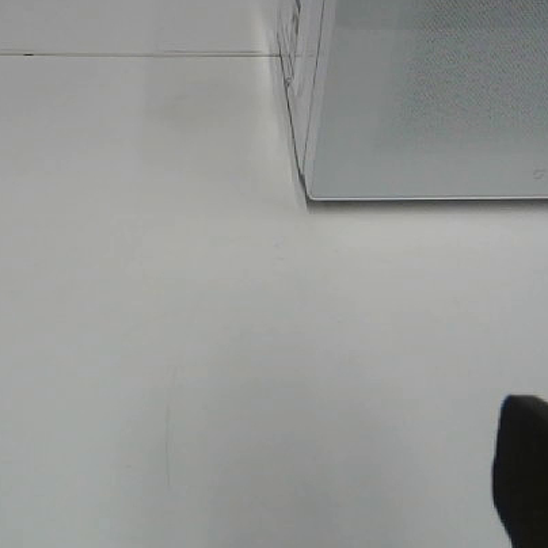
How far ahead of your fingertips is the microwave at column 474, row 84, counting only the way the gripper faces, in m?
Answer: 0.365 meters
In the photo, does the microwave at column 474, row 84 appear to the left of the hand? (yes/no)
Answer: no
